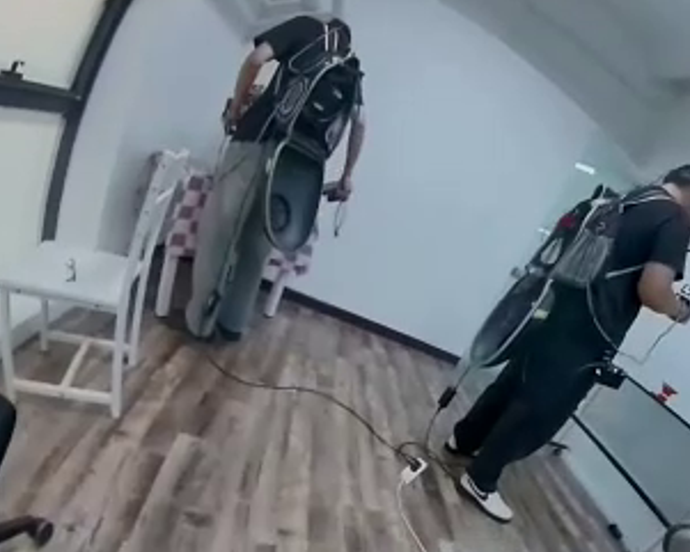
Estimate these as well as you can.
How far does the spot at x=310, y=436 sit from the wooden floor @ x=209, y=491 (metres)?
Estimated: 0.513 m.
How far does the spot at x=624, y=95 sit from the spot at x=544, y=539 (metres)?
Estimated: 3.522 m.
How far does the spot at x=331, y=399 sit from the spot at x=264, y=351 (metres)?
Estimated: 0.484 m.
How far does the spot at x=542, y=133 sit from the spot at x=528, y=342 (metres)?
Estimated: 2.089 m.
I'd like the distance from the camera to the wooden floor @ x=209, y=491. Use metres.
0.959 m, roughly.
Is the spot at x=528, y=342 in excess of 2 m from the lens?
No
